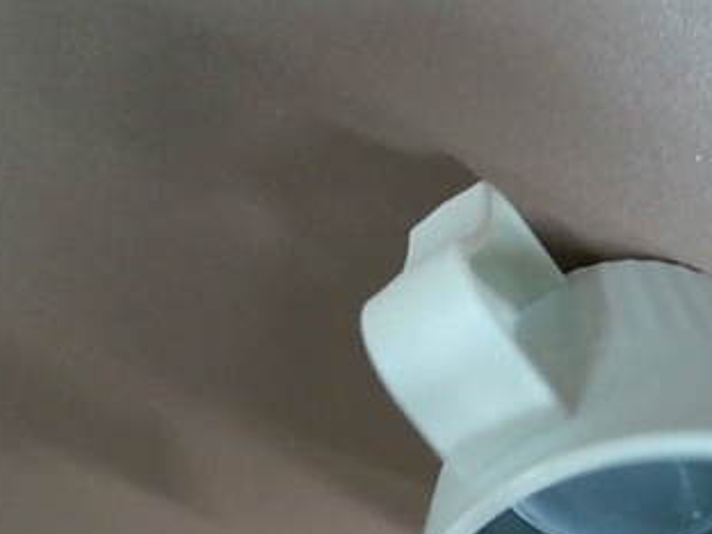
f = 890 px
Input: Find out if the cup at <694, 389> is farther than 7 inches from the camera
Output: no
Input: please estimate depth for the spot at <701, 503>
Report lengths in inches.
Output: 7.3 inches
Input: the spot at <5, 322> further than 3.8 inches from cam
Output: yes
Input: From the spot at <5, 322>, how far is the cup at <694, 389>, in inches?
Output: 6.4 inches
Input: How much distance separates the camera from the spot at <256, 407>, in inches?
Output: 8.2 inches
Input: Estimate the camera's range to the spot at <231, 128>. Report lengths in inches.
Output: 7.6 inches
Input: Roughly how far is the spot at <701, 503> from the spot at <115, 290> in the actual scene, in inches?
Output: 5.5 inches
